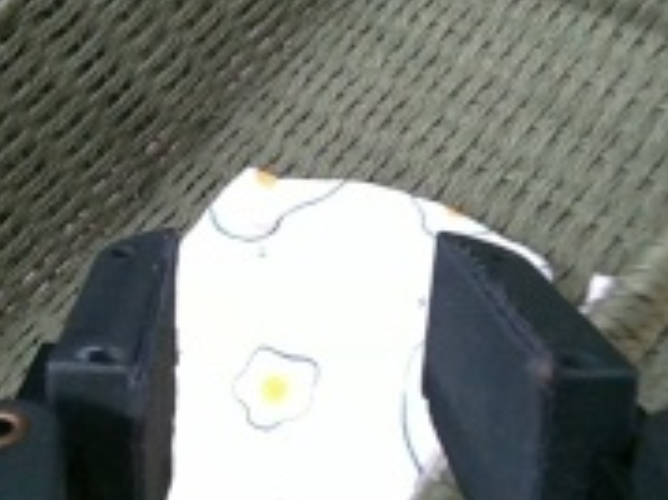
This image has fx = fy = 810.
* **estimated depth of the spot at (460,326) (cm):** 10
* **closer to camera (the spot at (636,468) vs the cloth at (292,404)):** spot at (636,468)
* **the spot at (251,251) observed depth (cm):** 31
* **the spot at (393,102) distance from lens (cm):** 36
